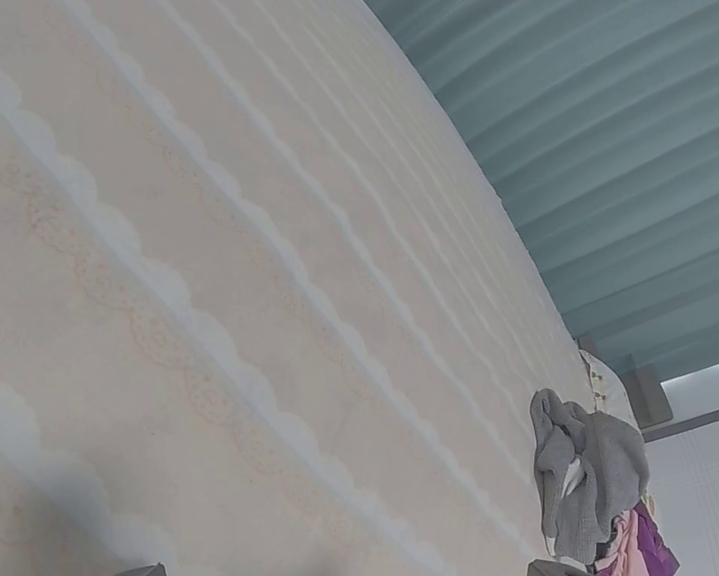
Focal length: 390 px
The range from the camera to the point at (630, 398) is 55.2 inches.
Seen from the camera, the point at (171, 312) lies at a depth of 5.6 inches.
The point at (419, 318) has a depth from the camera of 12.2 inches.
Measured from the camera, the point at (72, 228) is 4.9 inches away.
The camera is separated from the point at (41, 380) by 3.7 inches.
